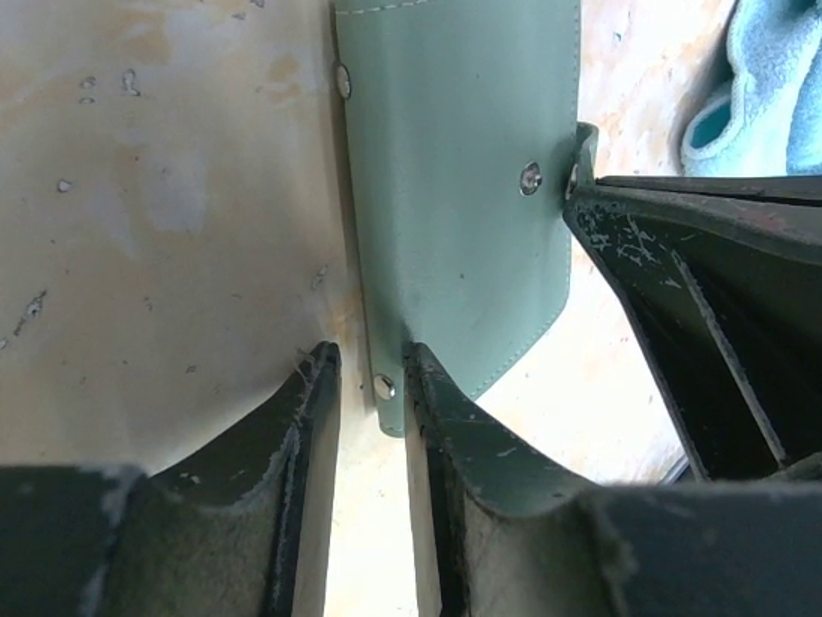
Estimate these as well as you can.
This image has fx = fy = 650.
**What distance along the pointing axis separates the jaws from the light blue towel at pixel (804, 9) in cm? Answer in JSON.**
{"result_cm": 21.4}

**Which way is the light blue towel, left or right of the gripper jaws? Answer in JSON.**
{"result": "right"}

